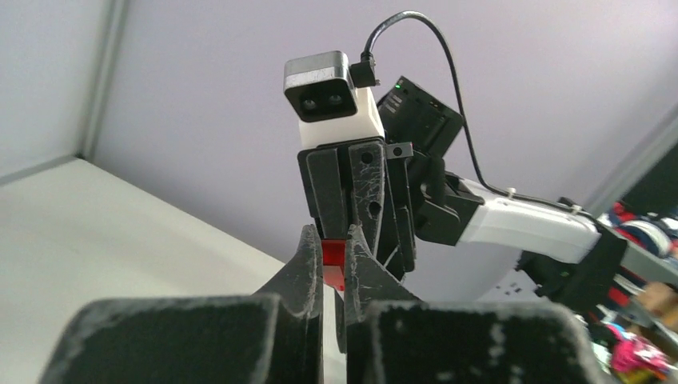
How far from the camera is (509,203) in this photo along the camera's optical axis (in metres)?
0.379

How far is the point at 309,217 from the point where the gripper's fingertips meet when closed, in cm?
65.3

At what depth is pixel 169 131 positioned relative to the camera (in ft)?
2.508

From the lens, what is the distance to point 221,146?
2.501 ft

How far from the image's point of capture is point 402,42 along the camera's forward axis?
647 millimetres

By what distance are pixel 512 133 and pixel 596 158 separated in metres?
0.173

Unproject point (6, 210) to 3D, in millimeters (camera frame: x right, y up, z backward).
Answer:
(-543, -27, -555)

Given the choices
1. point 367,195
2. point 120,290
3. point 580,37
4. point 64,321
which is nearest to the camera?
point 367,195

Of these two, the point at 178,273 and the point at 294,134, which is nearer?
the point at 178,273

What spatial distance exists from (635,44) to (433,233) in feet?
1.959

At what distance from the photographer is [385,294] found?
0.263 ft

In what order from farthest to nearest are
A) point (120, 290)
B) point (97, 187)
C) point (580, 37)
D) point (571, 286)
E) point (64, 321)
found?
point (97, 187) → point (580, 37) → point (120, 290) → point (64, 321) → point (571, 286)

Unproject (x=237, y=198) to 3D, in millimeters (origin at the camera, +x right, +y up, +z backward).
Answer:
(-242, -11, -802)

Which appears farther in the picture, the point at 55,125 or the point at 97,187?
the point at 97,187

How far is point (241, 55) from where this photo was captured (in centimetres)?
69.0

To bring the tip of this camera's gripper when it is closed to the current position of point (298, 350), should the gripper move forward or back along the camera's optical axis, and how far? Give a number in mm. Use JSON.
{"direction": "back", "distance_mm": 101}

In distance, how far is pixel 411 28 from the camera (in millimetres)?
637

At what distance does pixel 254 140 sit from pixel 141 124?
0.264 metres

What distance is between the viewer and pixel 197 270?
641 millimetres

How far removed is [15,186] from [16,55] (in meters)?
0.233

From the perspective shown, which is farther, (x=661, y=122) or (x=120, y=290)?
(x=661, y=122)

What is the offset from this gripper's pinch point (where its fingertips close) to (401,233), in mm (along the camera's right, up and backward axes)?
(45, -10, -93)

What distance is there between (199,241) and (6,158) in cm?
34.1

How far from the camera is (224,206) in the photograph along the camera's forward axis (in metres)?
0.813

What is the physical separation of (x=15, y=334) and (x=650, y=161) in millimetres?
1050

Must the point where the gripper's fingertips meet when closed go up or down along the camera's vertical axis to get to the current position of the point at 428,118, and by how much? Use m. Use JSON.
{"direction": "up", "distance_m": 0.082}

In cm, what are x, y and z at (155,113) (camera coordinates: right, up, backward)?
(-40.9, 17.7, -75.3)
